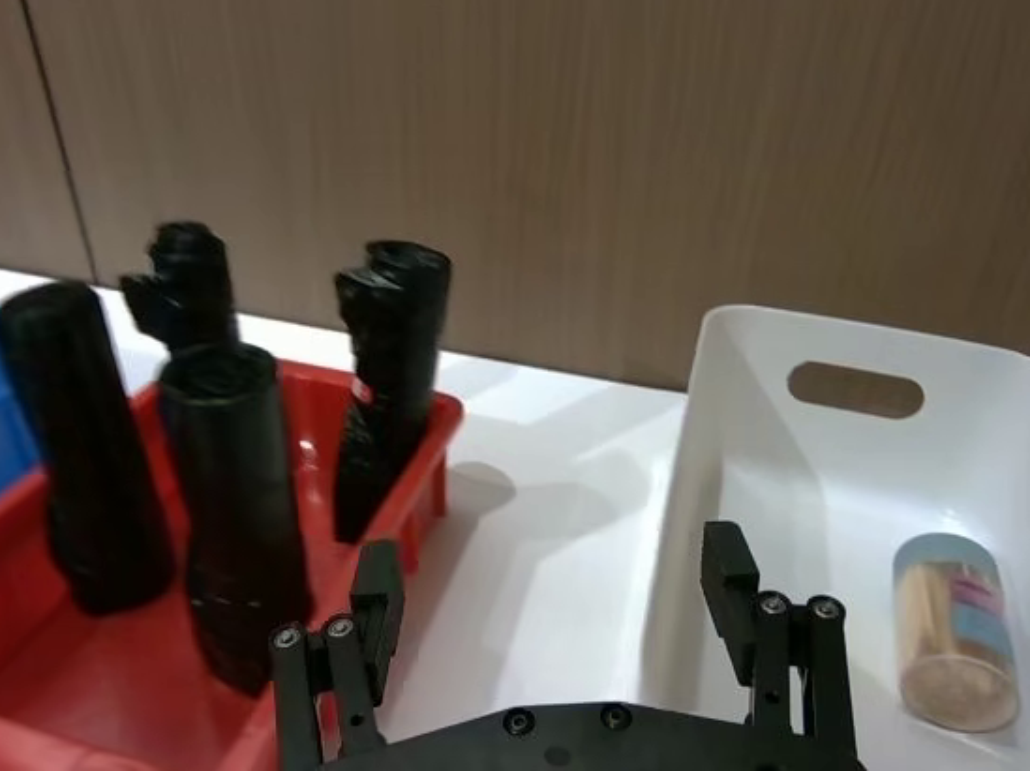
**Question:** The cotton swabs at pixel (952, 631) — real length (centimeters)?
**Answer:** close to 8.7 cm

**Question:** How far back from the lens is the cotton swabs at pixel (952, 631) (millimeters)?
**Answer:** About 324 mm.

